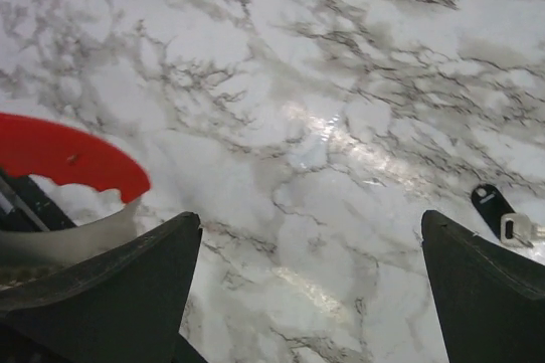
**Question:** Along the direction of approach, how far does the silver key @ (519, 232) lie ahead of the tips, in cm?
**Answer:** 6.7 centimetres.

**Question:** Along the direction of approach, how far does the red handle @ (58, 152) lie ahead of the tips, in cm?
**Answer:** 4.3 centimetres.

**Question:** Give the horizontal offset in the image from the fingertips to the red handle @ (58, 152). Measure in cm.
**Answer:** Left by 11.7 centimetres.

